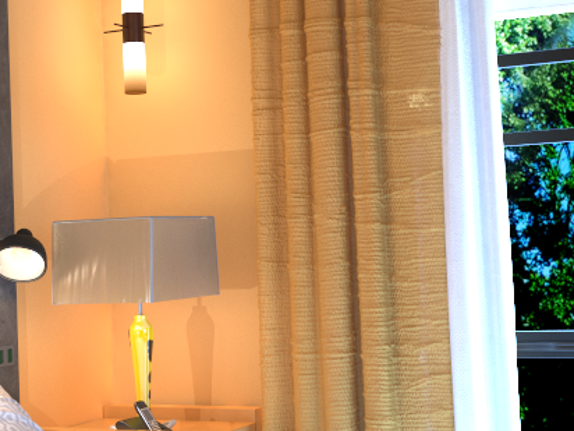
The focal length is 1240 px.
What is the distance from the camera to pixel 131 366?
5095 millimetres

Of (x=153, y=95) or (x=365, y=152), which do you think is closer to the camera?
(x=365, y=152)

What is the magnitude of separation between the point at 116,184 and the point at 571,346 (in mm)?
1937

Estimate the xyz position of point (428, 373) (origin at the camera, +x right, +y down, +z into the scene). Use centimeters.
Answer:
(50, 56, 442)

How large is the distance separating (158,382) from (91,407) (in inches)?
11.2

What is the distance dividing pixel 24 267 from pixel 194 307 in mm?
831

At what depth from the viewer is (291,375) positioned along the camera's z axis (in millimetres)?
4638

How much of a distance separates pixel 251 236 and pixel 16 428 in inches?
50.8

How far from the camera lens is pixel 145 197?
507cm

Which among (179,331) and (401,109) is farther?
(179,331)

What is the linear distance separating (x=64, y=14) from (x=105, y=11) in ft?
0.88

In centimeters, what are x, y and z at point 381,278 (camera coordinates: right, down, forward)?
(33, 22, 442)

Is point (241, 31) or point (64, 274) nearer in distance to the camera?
point (64, 274)

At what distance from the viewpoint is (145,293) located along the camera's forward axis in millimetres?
4253

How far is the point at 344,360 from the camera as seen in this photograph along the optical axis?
4473mm

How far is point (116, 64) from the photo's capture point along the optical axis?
5128 mm

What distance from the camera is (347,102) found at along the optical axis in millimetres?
4546

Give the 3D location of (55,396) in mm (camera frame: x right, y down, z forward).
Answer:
(-891, 694, 4755)

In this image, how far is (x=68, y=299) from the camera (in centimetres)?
438

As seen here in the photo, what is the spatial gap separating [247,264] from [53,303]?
0.83 m

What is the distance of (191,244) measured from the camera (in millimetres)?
4508
